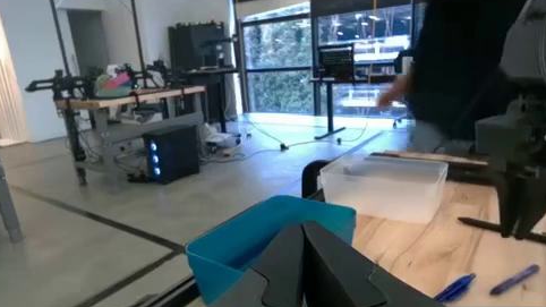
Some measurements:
To point right at the blue pen seen at column 531, row 270, I need to shift 29.0 centimetres right and 18.7 centimetres down.
